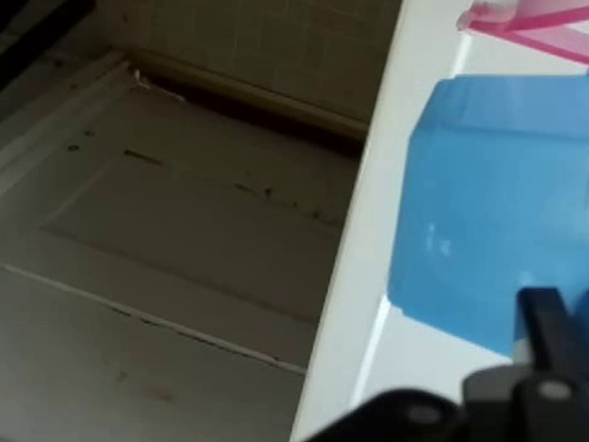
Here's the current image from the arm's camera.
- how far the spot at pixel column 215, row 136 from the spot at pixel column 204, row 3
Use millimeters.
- ~216 millimeters
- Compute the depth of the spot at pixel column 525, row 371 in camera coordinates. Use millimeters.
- ~141 millimeters
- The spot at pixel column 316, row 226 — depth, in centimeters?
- ~143.8 centimeters
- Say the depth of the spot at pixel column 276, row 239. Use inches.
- ~54.7 inches
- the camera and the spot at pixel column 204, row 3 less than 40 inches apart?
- no
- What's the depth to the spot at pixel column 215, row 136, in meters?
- ~1.589 meters
